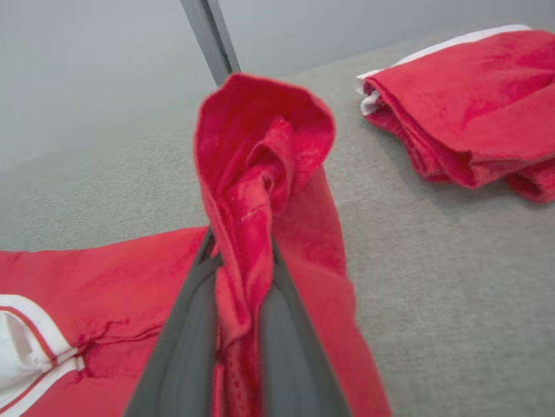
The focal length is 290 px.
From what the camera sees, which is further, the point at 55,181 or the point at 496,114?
the point at 55,181

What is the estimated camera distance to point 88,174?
0.303 meters

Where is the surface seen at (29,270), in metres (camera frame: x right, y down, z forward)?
(-0.198, 0.050, 0.202)

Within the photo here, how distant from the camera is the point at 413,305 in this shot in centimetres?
15.2

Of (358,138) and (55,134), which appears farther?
(55,134)

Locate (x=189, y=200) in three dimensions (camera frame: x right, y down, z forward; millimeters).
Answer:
(-74, -7, 231)

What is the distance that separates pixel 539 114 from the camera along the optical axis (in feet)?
0.510

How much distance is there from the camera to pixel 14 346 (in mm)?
158

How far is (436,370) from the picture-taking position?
13.5cm

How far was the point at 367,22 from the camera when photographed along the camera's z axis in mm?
555

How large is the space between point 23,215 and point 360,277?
1.142ft

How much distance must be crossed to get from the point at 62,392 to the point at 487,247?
0.824ft

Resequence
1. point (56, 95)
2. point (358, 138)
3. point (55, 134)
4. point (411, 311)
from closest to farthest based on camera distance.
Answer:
point (411, 311)
point (358, 138)
point (56, 95)
point (55, 134)

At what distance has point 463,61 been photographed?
20.0 cm

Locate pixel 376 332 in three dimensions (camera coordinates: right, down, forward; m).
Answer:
(0.049, 0.061, 0.148)

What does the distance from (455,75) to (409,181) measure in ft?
0.236

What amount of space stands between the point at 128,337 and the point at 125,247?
0.069 meters

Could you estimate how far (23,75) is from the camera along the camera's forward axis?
0.556 meters

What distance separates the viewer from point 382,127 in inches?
8.64

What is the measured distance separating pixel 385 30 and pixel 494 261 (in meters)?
0.563

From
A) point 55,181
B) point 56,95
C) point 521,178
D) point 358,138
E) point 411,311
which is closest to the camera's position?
point 411,311

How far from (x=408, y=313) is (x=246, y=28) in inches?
22.83

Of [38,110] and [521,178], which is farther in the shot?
[38,110]
